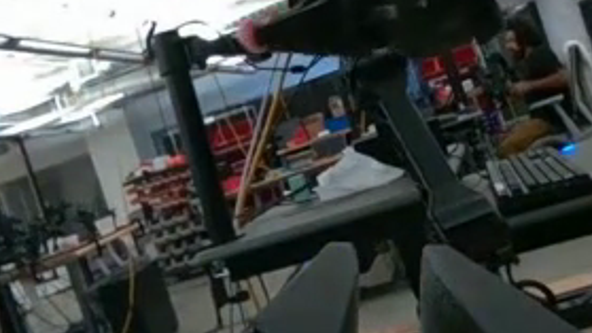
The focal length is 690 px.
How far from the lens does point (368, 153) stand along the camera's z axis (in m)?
1.34

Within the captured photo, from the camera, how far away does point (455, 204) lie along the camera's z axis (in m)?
0.72

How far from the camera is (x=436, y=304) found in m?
0.09

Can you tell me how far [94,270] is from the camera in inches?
164.81

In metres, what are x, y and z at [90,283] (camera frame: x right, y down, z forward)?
(-1.211, 0.689, 4.129)

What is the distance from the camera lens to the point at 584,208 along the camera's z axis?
1.01 metres

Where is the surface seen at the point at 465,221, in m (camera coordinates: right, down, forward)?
(0.179, 0.058, 0.718)

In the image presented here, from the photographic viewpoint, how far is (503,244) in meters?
0.74

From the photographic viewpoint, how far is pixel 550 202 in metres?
1.03

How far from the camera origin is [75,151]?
5259mm

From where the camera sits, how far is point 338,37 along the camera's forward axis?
0.53m
